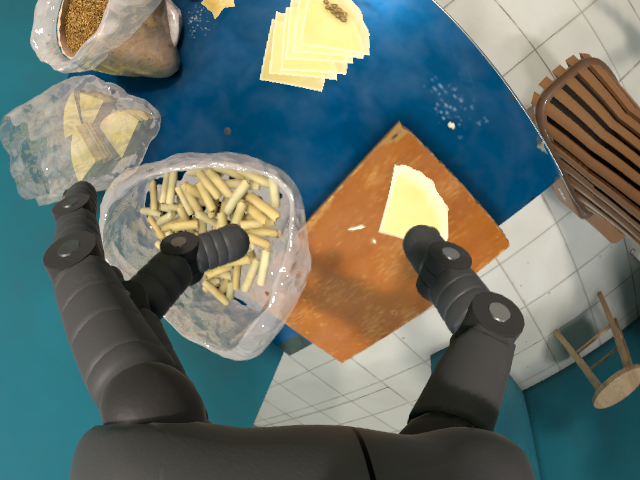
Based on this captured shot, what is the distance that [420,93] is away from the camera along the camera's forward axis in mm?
264

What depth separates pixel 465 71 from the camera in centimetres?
24.1

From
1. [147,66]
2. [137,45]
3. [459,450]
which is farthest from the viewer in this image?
[147,66]

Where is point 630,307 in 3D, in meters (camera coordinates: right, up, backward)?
(1.716, -0.373, -0.988)

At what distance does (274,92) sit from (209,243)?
245 mm

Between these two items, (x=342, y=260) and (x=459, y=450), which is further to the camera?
(x=342, y=260)

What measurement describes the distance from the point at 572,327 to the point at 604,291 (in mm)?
259

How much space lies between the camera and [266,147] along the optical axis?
0.327 meters

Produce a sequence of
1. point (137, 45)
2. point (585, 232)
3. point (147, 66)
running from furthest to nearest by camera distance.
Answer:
point (585, 232) > point (147, 66) > point (137, 45)

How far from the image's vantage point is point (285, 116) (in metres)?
0.306

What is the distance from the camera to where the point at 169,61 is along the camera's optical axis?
0.273m

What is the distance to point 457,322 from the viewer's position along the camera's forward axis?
0.309 ft

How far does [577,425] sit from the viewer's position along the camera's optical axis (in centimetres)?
94.3

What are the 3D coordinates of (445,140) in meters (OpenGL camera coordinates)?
(0.130, 0.103, -0.280)

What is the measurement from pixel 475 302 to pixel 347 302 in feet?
0.975

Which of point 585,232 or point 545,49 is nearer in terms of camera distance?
point 545,49

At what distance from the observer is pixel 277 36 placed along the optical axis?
0.264 metres

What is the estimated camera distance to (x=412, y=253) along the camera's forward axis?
127 mm

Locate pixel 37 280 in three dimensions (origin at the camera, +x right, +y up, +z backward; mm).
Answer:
(-353, -51, -254)

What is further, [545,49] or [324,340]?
[545,49]

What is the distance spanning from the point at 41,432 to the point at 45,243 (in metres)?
0.242

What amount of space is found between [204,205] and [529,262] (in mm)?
1245

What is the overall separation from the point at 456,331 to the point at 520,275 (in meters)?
1.287
